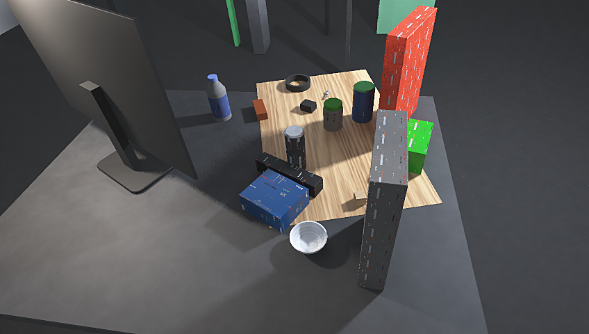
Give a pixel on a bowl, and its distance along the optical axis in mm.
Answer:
(308,237), 805 mm

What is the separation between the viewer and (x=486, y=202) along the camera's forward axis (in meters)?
1.975

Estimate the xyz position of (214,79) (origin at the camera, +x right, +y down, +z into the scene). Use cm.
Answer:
(-25.1, -27.5, 108.0)

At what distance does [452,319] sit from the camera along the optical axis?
0.655 meters

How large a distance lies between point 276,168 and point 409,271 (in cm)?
41.1

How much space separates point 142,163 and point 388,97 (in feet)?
2.430

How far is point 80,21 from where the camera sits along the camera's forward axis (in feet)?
2.243

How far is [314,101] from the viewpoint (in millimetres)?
1171

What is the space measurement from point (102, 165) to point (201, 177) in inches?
12.59

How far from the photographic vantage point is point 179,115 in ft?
3.995

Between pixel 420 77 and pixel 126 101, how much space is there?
82.0 cm

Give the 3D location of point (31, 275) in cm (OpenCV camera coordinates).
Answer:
(-60.5, 24.9, 78.9)

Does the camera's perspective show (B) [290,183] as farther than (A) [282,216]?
Yes

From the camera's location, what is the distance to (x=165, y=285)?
74.7 cm

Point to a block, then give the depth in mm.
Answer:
[260,109], 1158 mm

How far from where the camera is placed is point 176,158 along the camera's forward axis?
81.7cm

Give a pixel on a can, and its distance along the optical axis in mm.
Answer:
[295, 146], 892 mm

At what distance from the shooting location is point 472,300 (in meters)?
0.678

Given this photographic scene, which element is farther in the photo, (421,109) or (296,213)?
(421,109)

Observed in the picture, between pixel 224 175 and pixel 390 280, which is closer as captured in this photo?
pixel 390 280
